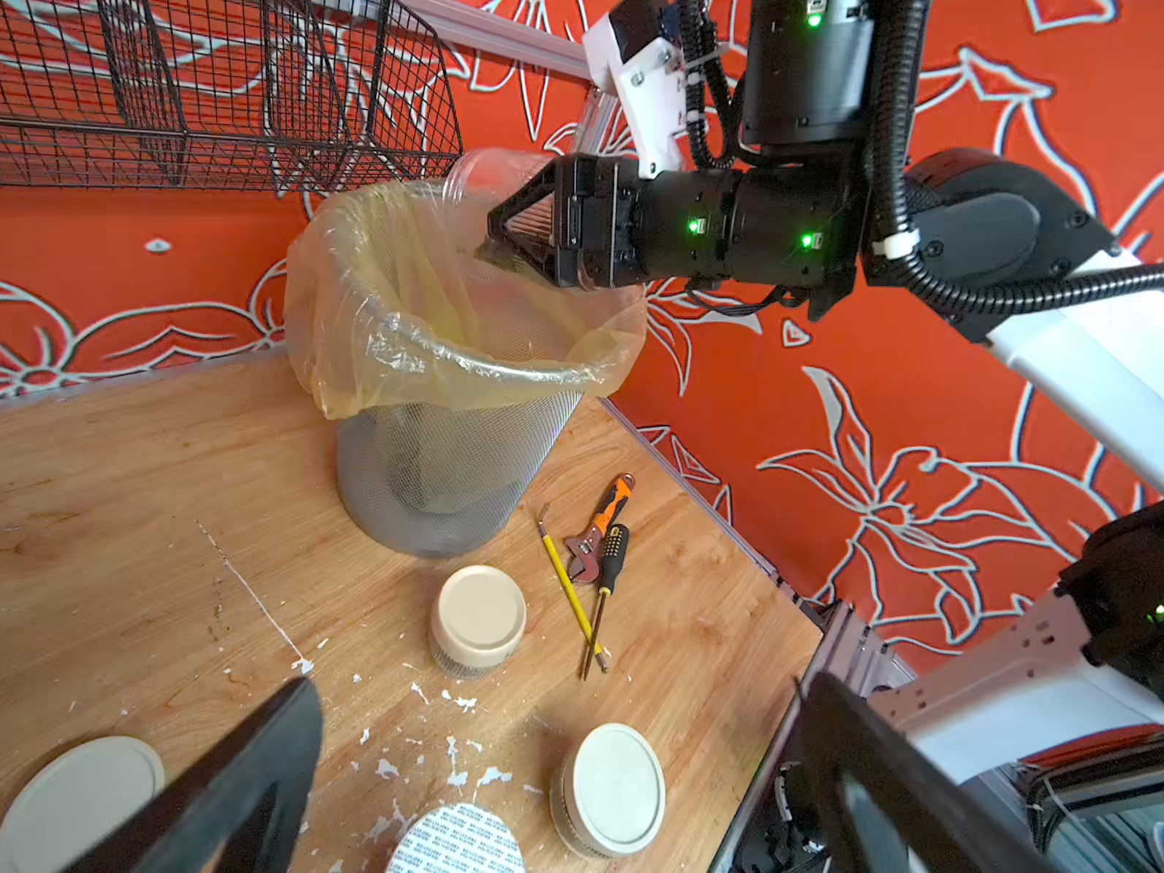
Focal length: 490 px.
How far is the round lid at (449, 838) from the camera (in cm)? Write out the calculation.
Physical size ≈ 6.6 cm
Endpoints: (403, 838), (513, 838)
Size in pixels = 513 - 403 = 110 px
Distance = focal length * physical size / size in pixels = 490 * 6.6 / 110 = 29.4 cm
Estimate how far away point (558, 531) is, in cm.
62.8
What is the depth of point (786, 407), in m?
0.725
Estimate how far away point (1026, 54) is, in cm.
47.3
